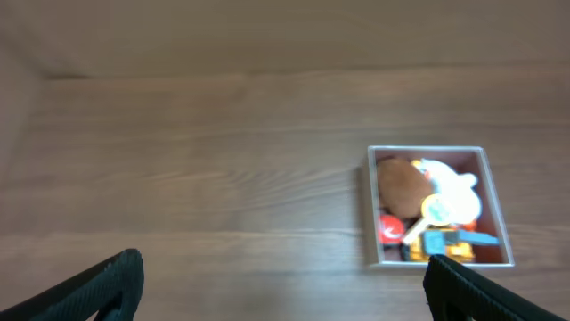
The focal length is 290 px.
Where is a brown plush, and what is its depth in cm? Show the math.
Location: (404, 186)
Edges: (376, 167), (420, 205)
Apparent span = sqrt((420 - 376)^2 + (205 - 167)^2) = 58 px
Actual span ≈ 9.3 cm
Distance from the camera = focal length * actual span / apparent span = 290 * 9.3 / 58 = 46.5 cm
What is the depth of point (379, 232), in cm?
47.3
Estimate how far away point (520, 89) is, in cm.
63.9
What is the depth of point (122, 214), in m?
0.558
